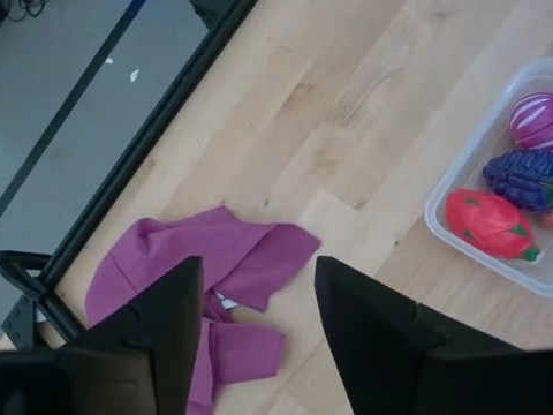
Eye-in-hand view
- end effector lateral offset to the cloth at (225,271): Left 1.4 cm
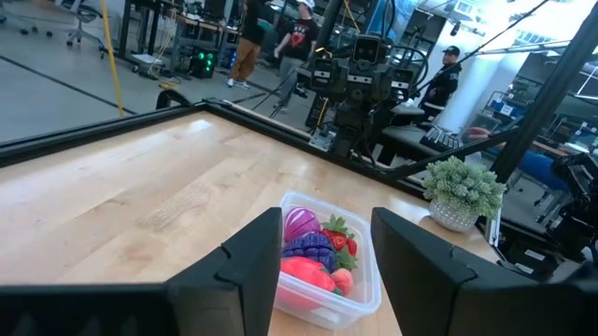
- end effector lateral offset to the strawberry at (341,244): Right 3.6 cm
